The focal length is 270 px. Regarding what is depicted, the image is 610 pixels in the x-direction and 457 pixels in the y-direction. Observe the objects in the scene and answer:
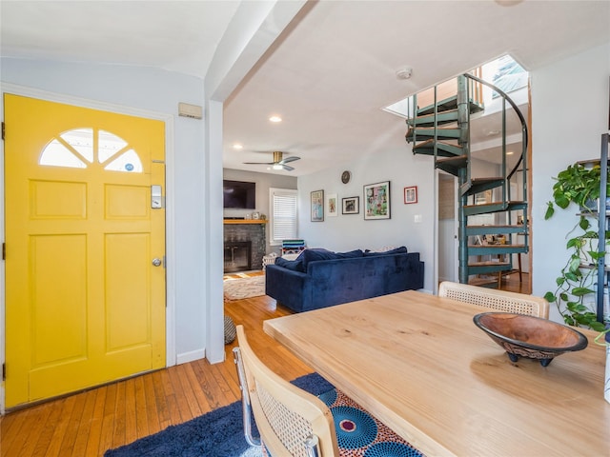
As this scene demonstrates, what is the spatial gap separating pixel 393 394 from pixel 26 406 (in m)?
2.32

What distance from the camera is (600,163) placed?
5.83 ft

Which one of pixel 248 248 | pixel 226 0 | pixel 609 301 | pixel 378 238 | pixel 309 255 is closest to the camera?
pixel 226 0

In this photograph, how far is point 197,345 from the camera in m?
2.32

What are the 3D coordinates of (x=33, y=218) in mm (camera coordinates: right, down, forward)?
(-1705, -63, 1723)

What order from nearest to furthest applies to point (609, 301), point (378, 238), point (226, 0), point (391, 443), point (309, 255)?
point (391, 443) < point (226, 0) < point (609, 301) < point (309, 255) < point (378, 238)

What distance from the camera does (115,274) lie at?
1.97m

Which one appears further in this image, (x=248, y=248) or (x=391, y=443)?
(x=248, y=248)

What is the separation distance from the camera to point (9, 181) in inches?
65.2

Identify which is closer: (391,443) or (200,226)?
(391,443)

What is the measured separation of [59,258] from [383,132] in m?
3.86

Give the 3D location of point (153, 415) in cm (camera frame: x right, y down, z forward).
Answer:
(-90, 112, 164)

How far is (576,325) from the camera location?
2041 millimetres

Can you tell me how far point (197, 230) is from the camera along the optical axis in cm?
230

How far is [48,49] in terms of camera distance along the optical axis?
5.44 ft

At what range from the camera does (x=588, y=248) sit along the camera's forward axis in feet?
6.61

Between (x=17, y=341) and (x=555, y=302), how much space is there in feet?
12.6

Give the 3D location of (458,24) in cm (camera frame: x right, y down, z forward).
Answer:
(99, -132, 177)

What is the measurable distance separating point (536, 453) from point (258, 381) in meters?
0.54

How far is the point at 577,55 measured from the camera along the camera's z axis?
7.02 feet

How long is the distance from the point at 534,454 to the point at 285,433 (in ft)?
1.56

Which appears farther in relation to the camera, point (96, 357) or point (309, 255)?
point (309, 255)

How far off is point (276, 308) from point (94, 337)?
210 centimetres
